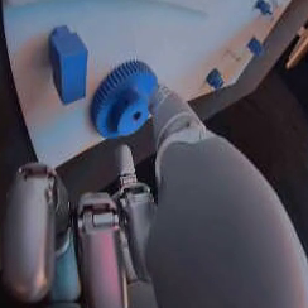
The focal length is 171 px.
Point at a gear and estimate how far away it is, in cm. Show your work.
Pixel: (124, 98)
Edge pixels: (101, 135), (147, 66)
Apparent size = √((147 − 101)² + (135 − 66)²) = 83 px
Real size ≈ 5.8 cm
Depth = focal length × real size ÷ apparent size = 171 × 5.8 ÷ 83 = 11.9 cm
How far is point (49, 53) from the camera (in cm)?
6.9
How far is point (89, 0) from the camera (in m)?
0.061
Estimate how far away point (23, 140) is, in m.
0.095
